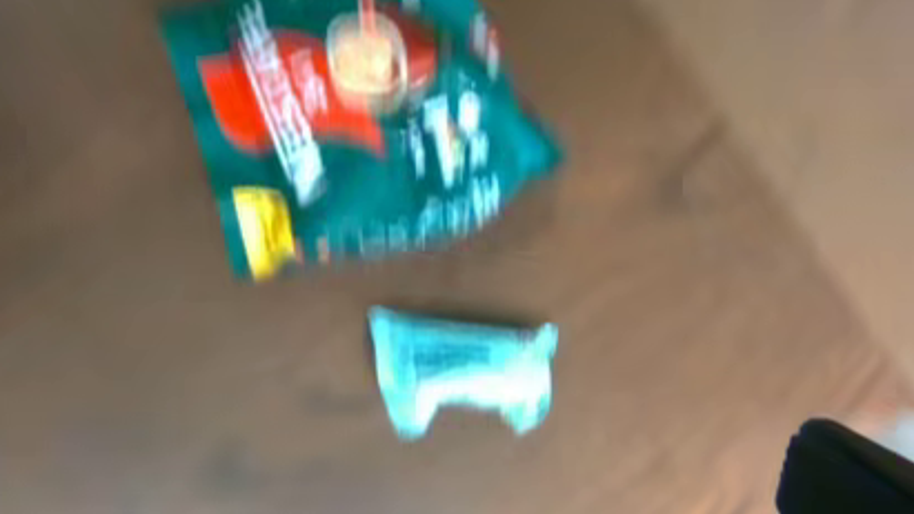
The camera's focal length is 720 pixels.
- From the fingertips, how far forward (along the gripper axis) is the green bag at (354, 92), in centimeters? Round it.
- around 37 centimeters
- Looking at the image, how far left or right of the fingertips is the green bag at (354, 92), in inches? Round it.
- 1 inch left
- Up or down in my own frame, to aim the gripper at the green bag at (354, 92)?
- down
